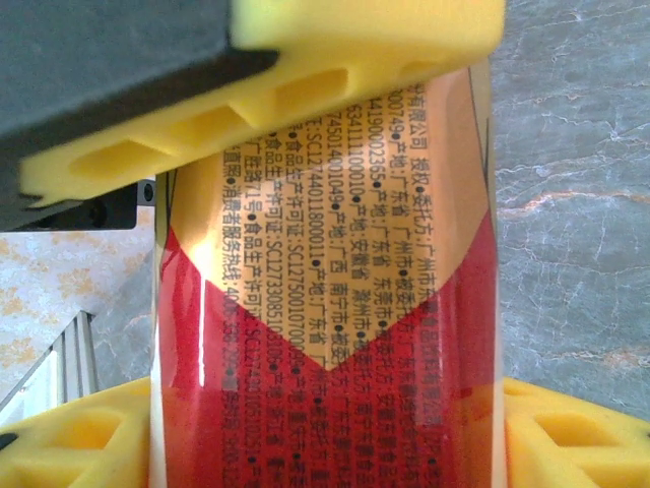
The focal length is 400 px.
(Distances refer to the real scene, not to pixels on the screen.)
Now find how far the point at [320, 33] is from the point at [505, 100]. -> 358 millimeters
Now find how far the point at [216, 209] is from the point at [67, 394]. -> 603 millimeters
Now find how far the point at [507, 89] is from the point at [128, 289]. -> 544 millimeters
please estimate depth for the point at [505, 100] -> 338 millimeters
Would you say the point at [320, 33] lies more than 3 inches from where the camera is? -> no
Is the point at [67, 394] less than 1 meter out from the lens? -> yes
